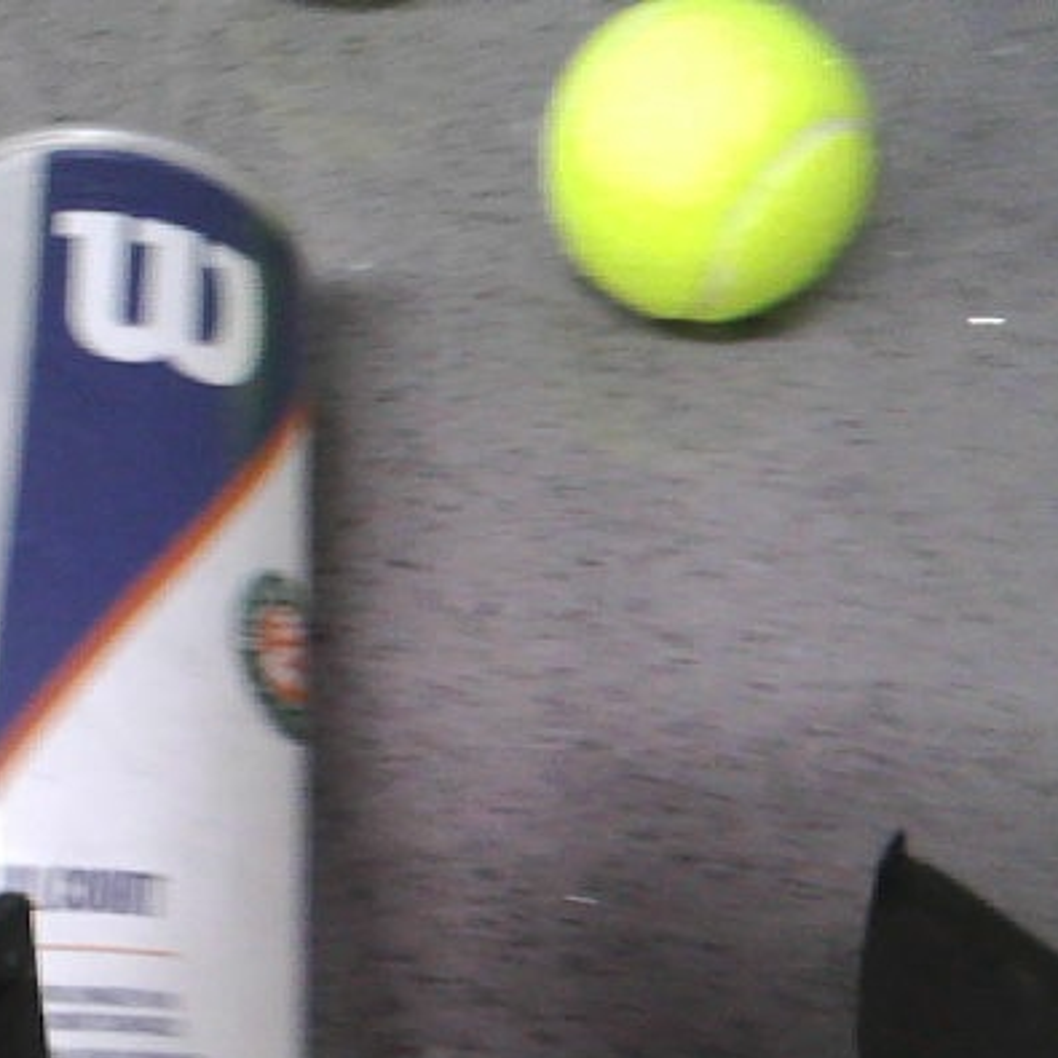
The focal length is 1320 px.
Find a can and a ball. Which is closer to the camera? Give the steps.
Can: pixel (76, 737), depth: about 19.8 cm
Ball: pixel (708, 121), depth: about 26.0 cm
Comparison: 19.8 < 26.0
Closer: can
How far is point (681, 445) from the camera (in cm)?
29.9
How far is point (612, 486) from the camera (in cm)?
29.5
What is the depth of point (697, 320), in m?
0.290
